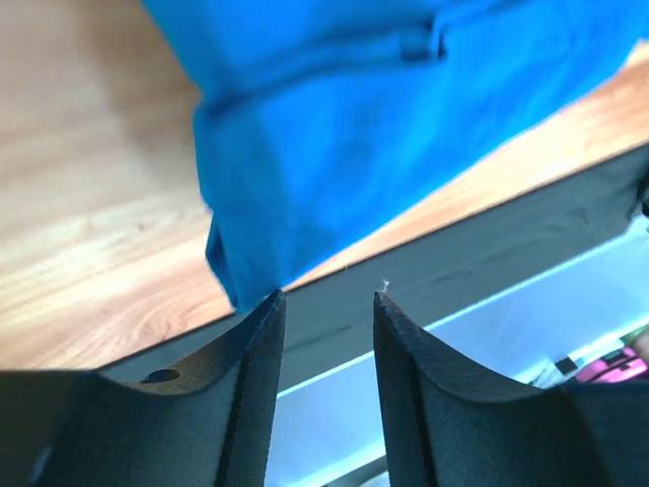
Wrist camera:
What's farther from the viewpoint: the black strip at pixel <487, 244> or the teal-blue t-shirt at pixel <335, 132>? The black strip
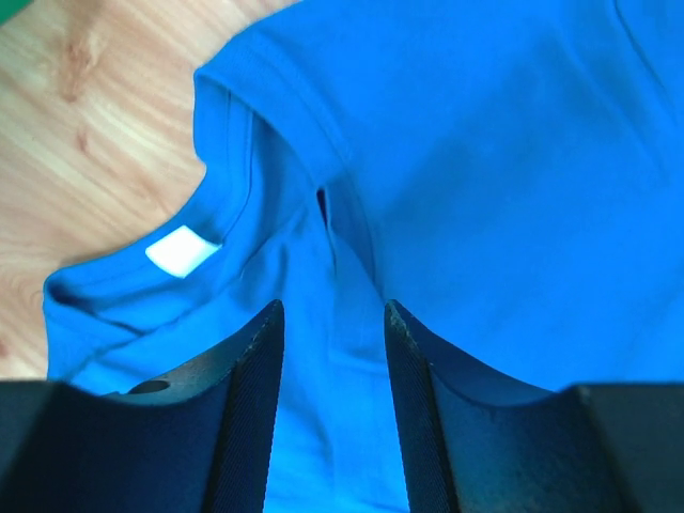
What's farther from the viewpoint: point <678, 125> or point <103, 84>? Point <103, 84>
